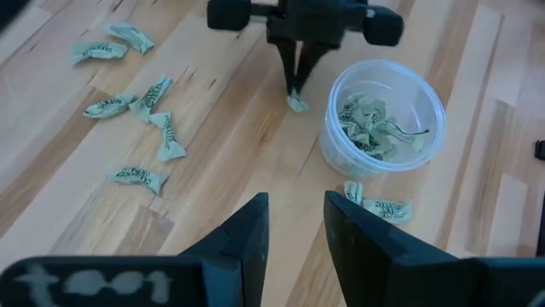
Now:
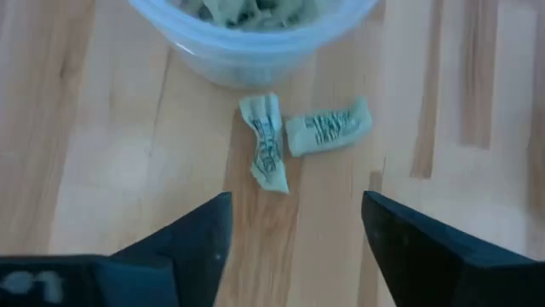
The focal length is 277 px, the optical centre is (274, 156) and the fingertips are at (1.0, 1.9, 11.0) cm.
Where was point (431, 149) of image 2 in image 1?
[445, 245]
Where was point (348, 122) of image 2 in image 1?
[398, 211]
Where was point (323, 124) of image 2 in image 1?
[384, 207]
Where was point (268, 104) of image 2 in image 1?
[357, 188]
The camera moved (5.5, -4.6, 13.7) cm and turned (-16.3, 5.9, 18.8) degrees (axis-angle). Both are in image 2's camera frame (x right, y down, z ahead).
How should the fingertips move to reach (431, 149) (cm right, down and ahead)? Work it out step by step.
Same point in image 1: (445, 245)
Lens distortion: small
Without the rotation = (445, 245) rotated by (16.3, -5.9, -18.8) degrees = (411, 112)
Parallax in y = 112 - 149 = -37 px
Pixels from centre = 112 - 156 = -44 px
Depth = (focal length · move down - pixels from centre · move ahead) / parallax = (277 · (-4.6) - (-44) · 13.7) / (-37) = (-1274.2 - (-602.8)) / (-37) = -671.4 / (-37) = 18.1 cm
Right of the camera = (x - centre x) · depth / focal length = (431 - 274) · 18.1 / 277 = 10.3 cm
Down from the camera = (y - centre y) · depth / focal length = (149 - 156) · 18.1 / 277 = -0.5 cm
From the fingertips = (right, down, depth) - fingertips = (10.3, -0.5, 18.1) - (1.0, 1.9, 11.0) = (9.3, -2.4, 7.1) cm
Between the fingers? no
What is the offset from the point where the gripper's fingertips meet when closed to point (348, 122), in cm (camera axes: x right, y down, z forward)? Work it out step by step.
Same point in image 1: (398, 211)
Lens distortion: small
Without the rotation = (398, 211) rotated by (16.3, -5.9, -18.8) degrees = (364, 95)
Parallax in y = 95 - 122 = -27 px
Pixels from centre = 95 - 156 = -61 px
Depth = (focal length · move down - pixels from centre · move ahead) / parallax = (277 · (-4.6) - (-61) · 13.7) / (-27) = (-1274.2 - (-835.7)) / (-27) = -438.5 / (-27) = 16.2 cm
Right of the camera = (x - centre x) · depth / focal length = (348 - 274) · 16.2 / 277 = 4.3 cm
Down from the camera = (y - centre y) · depth / focal length = (122 - 156) · 16.2 / 277 = -2.0 cm
From the fingertips = (right, down, depth) - fingertips = (4.3, -2.0, 16.2) - (1.0, 1.9, 11.0) = (3.3, -3.9, 5.2) cm
Between the fingers? no
